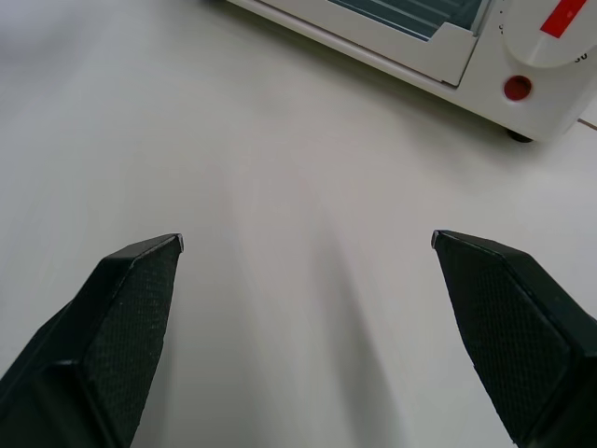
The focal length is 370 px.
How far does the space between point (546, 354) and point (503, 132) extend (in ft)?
0.66

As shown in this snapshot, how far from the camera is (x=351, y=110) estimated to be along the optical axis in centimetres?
23.6

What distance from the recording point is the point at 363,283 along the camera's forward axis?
161 mm

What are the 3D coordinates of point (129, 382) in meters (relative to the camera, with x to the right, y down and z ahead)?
(-0.030, 0.030, 0.068)

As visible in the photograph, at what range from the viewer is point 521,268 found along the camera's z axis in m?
0.07

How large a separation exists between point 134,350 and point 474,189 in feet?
0.61

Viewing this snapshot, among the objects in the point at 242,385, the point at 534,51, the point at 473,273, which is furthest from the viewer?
the point at 534,51

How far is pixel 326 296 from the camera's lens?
0.16m

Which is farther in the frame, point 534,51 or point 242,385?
point 534,51

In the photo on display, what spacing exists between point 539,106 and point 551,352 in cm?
17.1

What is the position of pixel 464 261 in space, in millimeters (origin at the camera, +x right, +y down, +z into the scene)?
(40, 9, 86)

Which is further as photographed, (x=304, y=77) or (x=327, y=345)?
(x=304, y=77)

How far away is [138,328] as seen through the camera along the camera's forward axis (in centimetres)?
7.2

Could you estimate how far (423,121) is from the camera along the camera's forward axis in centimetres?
22.8

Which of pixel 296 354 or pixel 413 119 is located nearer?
pixel 296 354

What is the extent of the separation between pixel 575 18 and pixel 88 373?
20.8 cm

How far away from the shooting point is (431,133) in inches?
8.78

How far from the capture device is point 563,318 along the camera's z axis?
0.06 meters

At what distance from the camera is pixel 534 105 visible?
0.19 metres

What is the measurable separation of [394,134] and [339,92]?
0.05 meters

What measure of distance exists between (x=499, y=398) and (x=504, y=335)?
13 mm

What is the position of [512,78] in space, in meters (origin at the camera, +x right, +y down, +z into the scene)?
(0.112, -0.073, 0.186)

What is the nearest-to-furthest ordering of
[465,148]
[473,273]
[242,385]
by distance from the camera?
[473,273]
[242,385]
[465,148]
